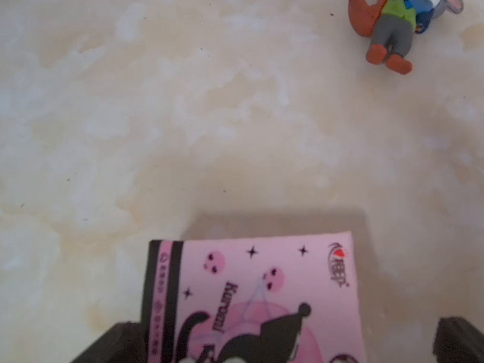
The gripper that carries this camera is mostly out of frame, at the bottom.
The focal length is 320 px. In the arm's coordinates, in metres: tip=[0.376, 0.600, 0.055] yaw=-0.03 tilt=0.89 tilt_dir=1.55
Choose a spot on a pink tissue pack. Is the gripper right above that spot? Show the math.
Pink tissue pack: at (253, 333)
Spot straight below the gripper: (286, 346)
Gap right in the image ≈ -0.010 m
Gap up in the image ≈ 0.004 m
Image right, in the arm's axes = (cos(yaw), sin(yaw)) = (cos(-0.03), sin(-0.03)) = (1.000, -0.030)
Image up, in the arm's axes = (-sin(yaw), cos(yaw)) = (0.030, 1.000)
Move = gap right × image right + gap up × image up = -0.010 × (1.000, -0.030) + 0.004 × (0.030, 1.000) = (-0.010, 0.004) m
Goal = tip + move = (0.376, 0.600) + (-0.010, 0.004) = (0.366, 0.604) m
Distance to move = √((-0.010)² + 0.004²) = 0.011 m
Lined up (within 0.02 m)? 0.011 < 0.02, so yes
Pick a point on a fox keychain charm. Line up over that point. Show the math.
Fox keychain charm: at (400, 1)
Spot straight below the gripper: (286, 346)
Gap right in the image ≈ 0.055 m
Gap up in the image ≈ 0.142 m
Image right, in the arm's axes = (cos(yaw), sin(yaw)) = (cos(-0.03), sin(-0.03)) = (1.000, -0.030)
Image up, in the arm's axes = (-sin(yaw), cos(yaw)) = (0.030, 1.000)
Move = gap right × image right + gap up × image up = 0.055 × (1.000, -0.030) + 0.142 × (0.030, 1.000) = (0.059, 0.140) m
Goal = tip + move = (0.376, 0.600) + (0.059, 0.140) = (0.435, 0.740) m
Distance to move = √(0.059² + 0.140²) = 0.152 m
Lined up before the move (within 0.02 m)? 0.152 ≥ 0.02, so no
